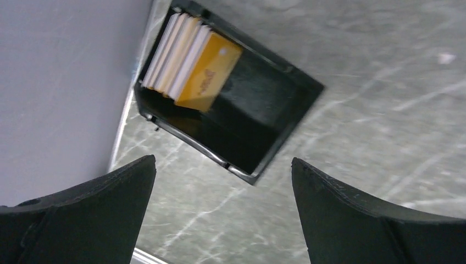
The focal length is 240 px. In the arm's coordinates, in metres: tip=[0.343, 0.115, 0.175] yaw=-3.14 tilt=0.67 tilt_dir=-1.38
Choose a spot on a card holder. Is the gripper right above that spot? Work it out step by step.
Card holder: pixel (238, 133)
Going straight down, the gripper lands at: (246, 118)
Offset right in the picture: about -0.010 m
Offset up in the picture: about -0.020 m
Picture right, in the arm's axes = (cos(yaw), sin(yaw)) = (cos(-3.14), sin(-3.14)) = (-1.000, -0.002)
Picture up, in the arm's axes = (-sin(yaw), cos(yaw)) = (0.002, -1.000)
Move = offset right * picture right + offset up * picture up = -0.010 * (-1.000, -0.002) + (-0.020) * (0.002, -1.000) = (0.010, 0.020) m
New position = tip + move = (0.343, 0.115) + (0.010, 0.020) = (0.353, 0.135) m
Distance to move = sqrt(0.010^2 + 0.020^2) = 0.022 m
Lined up (within 0.02 m)? 0.022 >= 0.02, so no
